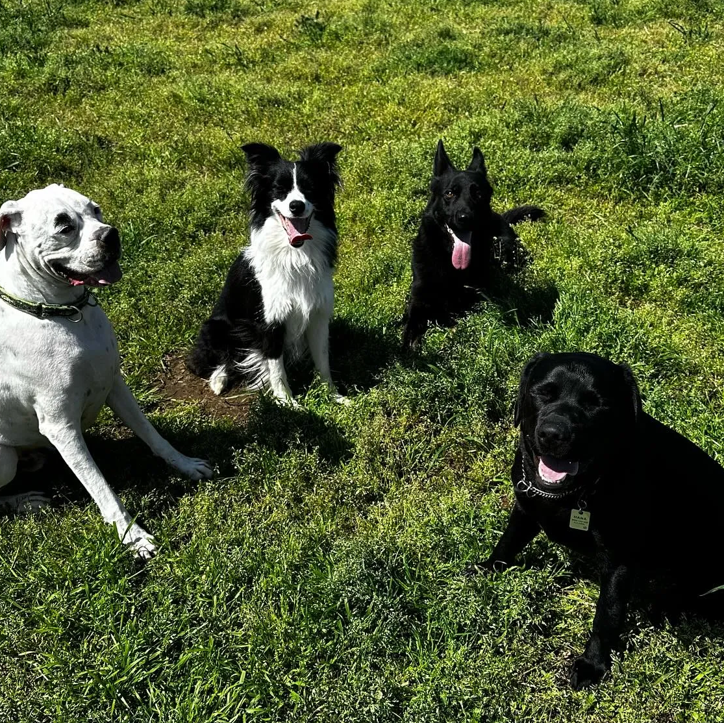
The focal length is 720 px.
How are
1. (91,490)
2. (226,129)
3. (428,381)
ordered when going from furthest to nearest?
(226,129) > (428,381) > (91,490)

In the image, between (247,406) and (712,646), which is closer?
(712,646)

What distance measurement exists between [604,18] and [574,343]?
6.55m

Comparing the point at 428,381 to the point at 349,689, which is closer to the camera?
the point at 349,689

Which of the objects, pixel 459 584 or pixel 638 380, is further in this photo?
pixel 638 380

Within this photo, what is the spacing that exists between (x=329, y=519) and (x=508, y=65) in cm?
650

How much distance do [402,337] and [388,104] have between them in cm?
368

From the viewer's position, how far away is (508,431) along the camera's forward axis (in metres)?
3.94

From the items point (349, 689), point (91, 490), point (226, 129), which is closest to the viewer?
point (349, 689)

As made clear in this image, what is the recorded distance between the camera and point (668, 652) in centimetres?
287

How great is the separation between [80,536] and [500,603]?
197cm

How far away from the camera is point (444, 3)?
9.98 meters

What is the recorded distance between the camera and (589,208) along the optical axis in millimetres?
5785

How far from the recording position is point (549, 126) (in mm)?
6705

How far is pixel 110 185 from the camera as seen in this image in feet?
20.8

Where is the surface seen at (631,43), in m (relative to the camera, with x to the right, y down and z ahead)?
(3.10, -3.66, 8.40)

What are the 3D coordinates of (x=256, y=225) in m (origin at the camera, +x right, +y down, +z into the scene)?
(-0.60, -0.77, 4.07)

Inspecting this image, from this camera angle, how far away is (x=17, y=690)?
2826 millimetres

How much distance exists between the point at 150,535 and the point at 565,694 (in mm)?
1970

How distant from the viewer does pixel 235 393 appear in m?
4.38

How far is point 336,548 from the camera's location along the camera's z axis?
10.8 ft

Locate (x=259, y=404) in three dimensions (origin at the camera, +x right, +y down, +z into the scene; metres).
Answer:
(-0.59, 0.25, 4.13)

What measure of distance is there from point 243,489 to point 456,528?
3.60ft
